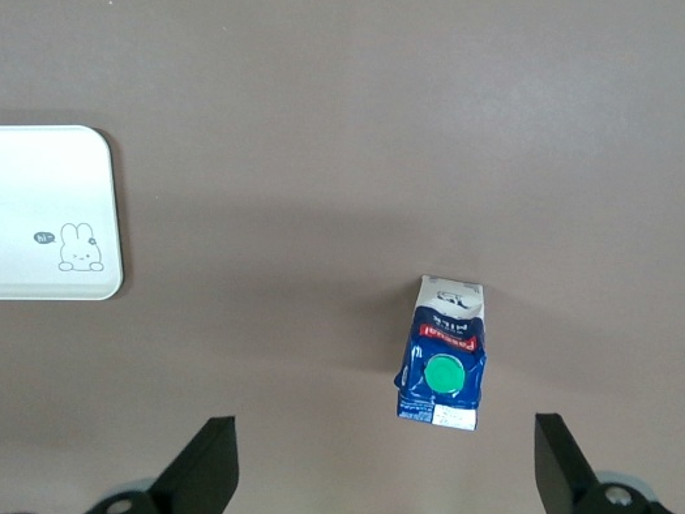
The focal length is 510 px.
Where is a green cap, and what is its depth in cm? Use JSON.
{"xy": [444, 371], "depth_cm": 44.4}
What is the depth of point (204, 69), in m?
0.600
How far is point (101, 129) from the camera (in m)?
0.618
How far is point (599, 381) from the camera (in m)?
0.648
